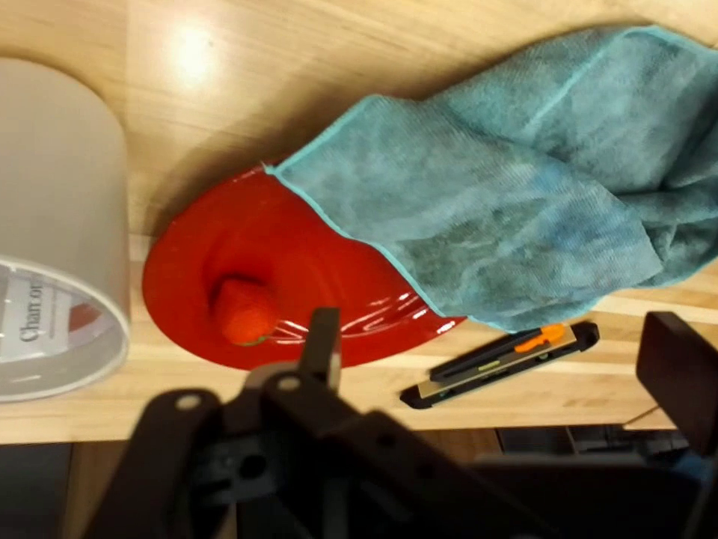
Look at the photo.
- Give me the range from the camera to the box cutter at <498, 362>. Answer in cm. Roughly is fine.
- Roughly 58 centimetres.
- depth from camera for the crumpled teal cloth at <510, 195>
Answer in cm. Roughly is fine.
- Roughly 31 centimetres.
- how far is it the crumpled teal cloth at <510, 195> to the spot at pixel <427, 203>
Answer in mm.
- Roughly 54 millimetres.
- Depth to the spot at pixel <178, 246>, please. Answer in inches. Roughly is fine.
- Roughly 13 inches.
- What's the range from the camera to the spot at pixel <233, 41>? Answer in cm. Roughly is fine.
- Roughly 25 centimetres.
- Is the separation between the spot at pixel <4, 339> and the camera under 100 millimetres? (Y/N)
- N.
